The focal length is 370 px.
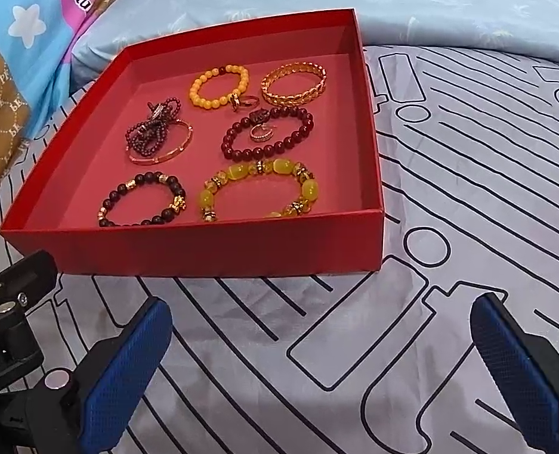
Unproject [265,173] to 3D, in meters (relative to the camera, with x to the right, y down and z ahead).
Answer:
(-0.009, -0.035, 0.241)

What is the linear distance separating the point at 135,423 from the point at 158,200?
14.8 cm

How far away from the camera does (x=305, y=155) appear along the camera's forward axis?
0.808 feet

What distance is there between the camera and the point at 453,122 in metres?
0.24

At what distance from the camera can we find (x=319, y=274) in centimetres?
19.0

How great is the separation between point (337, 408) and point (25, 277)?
0.14 m

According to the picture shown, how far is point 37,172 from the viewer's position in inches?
9.13

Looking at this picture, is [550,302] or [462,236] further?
[462,236]

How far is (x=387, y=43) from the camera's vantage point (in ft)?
1.05

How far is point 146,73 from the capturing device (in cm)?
35.4

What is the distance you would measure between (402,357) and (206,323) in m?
0.10

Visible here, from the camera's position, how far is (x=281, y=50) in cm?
32.5

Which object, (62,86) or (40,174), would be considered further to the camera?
(62,86)

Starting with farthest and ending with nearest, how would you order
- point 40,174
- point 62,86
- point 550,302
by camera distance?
point 62,86 → point 40,174 → point 550,302

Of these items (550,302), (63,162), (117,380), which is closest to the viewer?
(117,380)

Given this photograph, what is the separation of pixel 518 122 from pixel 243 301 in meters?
0.23

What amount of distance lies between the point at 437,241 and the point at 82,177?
27.7 cm

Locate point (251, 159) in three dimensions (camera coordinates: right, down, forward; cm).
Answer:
(-2.0, -4.6, 25.4)

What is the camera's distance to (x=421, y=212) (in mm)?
201

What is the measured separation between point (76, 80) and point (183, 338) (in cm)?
43.6

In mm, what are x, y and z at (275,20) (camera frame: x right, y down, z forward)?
(-7, -188, 301)

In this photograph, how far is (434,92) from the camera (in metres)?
0.27

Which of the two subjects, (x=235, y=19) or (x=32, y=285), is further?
(x=235, y=19)
